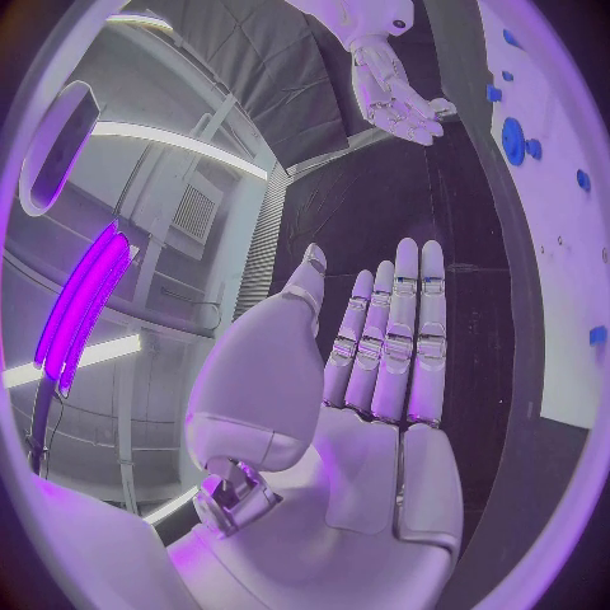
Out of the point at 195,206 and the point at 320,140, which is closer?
the point at 320,140

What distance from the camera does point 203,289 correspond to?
202.5 cm

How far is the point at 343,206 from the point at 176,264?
1.988 meters

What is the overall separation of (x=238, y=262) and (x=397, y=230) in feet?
4.903

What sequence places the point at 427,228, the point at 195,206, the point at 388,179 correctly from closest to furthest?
the point at 427,228, the point at 388,179, the point at 195,206

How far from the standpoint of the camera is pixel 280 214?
4.358 feet

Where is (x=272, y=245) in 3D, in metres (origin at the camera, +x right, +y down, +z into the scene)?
(-0.278, -0.395, 1.316)

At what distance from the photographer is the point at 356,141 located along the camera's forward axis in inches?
37.95

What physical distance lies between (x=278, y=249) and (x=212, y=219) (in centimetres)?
141.8

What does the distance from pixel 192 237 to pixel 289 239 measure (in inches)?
58.49

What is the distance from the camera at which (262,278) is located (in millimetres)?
1318

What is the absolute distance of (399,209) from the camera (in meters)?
0.699

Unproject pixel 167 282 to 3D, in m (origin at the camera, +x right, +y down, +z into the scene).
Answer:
(-1.667, -0.237, 1.627)

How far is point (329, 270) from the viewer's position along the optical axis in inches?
35.12

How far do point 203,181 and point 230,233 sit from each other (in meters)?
0.714

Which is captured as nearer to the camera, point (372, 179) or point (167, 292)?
point (372, 179)

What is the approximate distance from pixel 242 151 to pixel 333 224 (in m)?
2.235

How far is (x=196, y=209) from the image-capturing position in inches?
69.61

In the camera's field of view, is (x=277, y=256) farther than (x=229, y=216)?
No

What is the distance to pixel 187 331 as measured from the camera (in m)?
1.786

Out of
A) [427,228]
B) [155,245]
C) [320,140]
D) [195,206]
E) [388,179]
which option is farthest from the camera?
[195,206]

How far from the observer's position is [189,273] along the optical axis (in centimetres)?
187.4

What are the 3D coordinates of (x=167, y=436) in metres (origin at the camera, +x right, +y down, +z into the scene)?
(-1.564, 1.151, 1.320)
